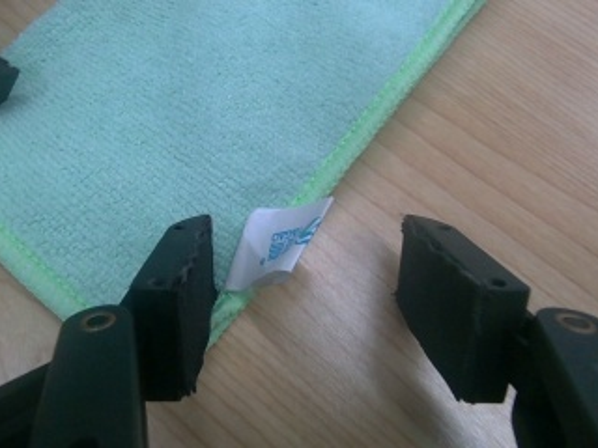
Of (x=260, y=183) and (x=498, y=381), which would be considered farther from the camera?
(x=260, y=183)

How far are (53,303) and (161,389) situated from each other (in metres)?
0.045

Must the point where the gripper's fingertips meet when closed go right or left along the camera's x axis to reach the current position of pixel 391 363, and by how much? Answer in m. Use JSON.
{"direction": "right", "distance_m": 0.022}

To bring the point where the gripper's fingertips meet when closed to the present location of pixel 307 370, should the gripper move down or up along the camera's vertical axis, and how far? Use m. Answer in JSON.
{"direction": "down", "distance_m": 0.031}

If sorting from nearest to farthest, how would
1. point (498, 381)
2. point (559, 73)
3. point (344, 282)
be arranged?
point (498, 381), point (344, 282), point (559, 73)

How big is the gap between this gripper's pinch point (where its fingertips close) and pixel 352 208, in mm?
20

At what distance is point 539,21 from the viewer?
0.498 feet

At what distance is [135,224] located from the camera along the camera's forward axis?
99mm

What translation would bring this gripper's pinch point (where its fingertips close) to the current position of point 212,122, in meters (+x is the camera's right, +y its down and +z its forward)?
(-0.026, -0.036, 0.002)

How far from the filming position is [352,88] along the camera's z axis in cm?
12.8

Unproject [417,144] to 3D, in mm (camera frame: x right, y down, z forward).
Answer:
(37, -25, 130)

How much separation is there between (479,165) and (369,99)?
0.040 m

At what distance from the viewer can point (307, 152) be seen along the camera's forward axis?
11.0cm

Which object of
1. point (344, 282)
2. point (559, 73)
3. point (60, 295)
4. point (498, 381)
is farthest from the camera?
point (559, 73)

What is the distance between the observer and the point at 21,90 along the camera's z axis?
0.121 metres

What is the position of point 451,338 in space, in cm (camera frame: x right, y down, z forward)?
(2.7, 2.1, 7.5)

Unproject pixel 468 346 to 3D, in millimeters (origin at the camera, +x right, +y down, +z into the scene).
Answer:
(28, 21, 70)

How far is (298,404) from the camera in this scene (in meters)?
0.101

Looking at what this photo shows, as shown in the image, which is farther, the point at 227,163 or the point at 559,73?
the point at 559,73

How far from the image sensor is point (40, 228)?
9.8 centimetres

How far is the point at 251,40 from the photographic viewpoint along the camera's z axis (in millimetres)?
131

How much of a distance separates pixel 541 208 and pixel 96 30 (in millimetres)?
153

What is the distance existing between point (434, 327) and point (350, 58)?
0.313 ft

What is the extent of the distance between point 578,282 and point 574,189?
0.096 feet

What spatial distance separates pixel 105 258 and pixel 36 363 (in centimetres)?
3.6

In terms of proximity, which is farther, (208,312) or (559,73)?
(559,73)

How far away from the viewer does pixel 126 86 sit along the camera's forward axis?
0.400 ft
